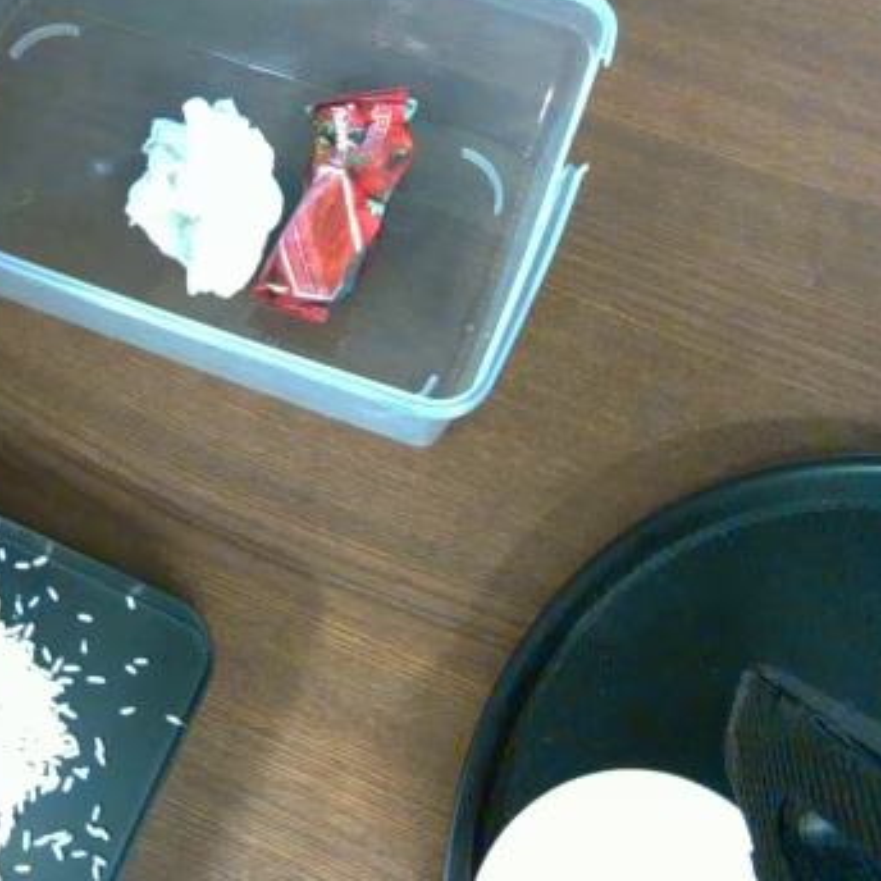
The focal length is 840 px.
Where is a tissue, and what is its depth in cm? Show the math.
Pixel: (203, 201)
Edge pixels: (154, 242), (267, 146)
Size in pixels = sqrt((267 - 154)^2 + (242 - 146)^2) = 148 px
True size: about 6.8 cm
Distance from the camera = focal length * true size / size in pixels = 840 * 6.8 / 148 = 38.6 cm
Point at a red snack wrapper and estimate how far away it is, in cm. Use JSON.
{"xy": [362, 124], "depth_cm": 39.4}
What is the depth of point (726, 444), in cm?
37.5
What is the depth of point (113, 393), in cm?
39.0
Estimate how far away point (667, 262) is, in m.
0.40
